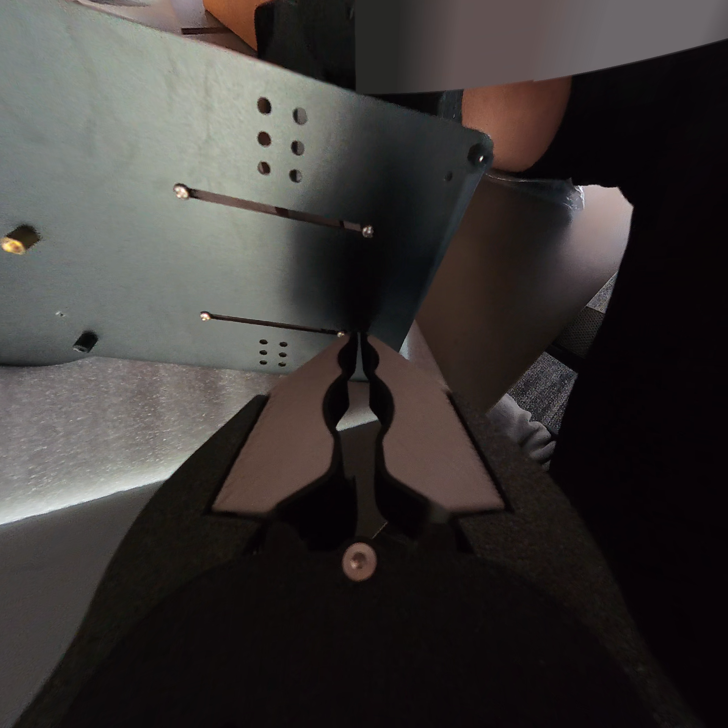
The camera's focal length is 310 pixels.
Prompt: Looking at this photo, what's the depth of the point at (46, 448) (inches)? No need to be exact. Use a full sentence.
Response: The camera sees the point at (46, 448) at a depth of 6 inches.

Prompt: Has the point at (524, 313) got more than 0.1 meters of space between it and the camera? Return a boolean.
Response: True

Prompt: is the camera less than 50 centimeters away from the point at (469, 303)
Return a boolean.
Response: True

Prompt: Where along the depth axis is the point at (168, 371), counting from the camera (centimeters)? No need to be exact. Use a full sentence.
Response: The camera is separated from the point at (168, 371) by 17 centimeters.

